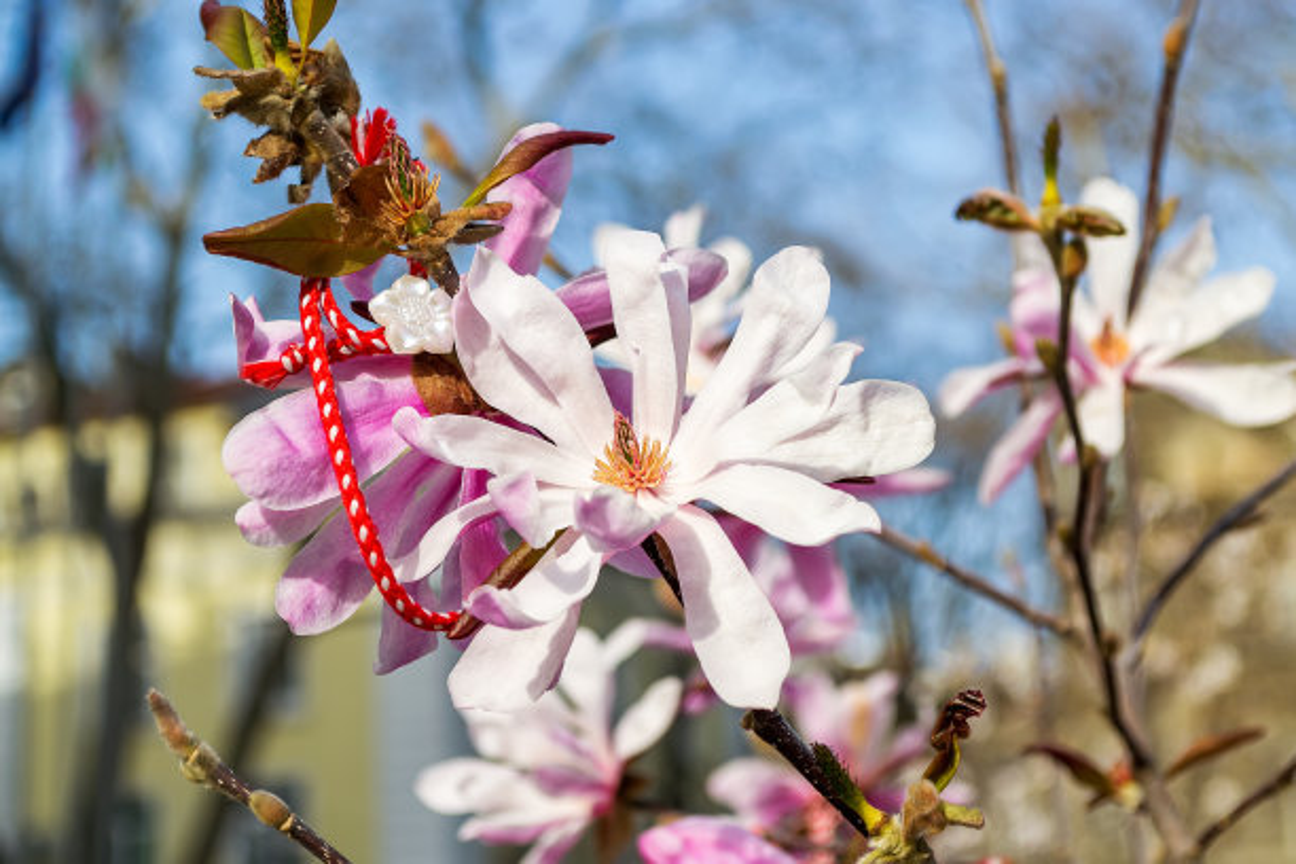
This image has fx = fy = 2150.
Check whether the distance from the camera to the thin twig seen at (1083, 515) exceeds 100 centimeters. Answer yes or no.
no
At what distance from the camera does the red and white braided cord appear in cm? Reply in plain English.
That's 35.1 centimeters.
Find which of the surface at (1206, 320) and the magnolia petal seen at (848, 435) lies farther from the camera. Reply in plain English.
The surface at (1206, 320) is the more distant one.
How far is the magnolia petal seen at (848, 435) from the pink petal underside seen at (649, 327) in cm? Reply in plain English.
Roughly 3.8 centimeters in a straight line.
So how far is the thin twig seen at (1083, 515) from the pink magnolia flower seen at (653, 458) in cm? Reply in plain English.
They're about 19.8 centimeters apart.
Depth reading at the pink petal underside seen at (649, 327) in cm? Reply in plain English.
35.3 centimeters.
